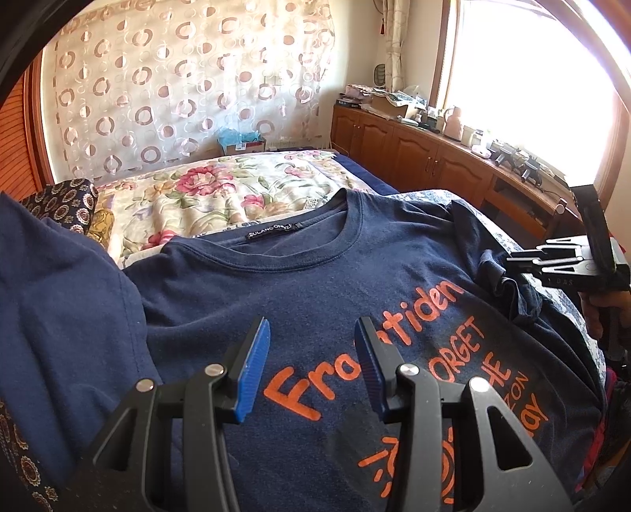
Estimate the distance between the camera and the spot at pixel 453,336. Tell me briefly. Roughly 0.167 m.
The spot at pixel 231,396 and the spot at pixel 182,123: which of them is farther from the lens? Tell me briefly. The farther one is the spot at pixel 182,123.
What depth would a depth sensor at the camera report for the spot at pixel 241,308? Tell me briefly. Around 0.166 m.
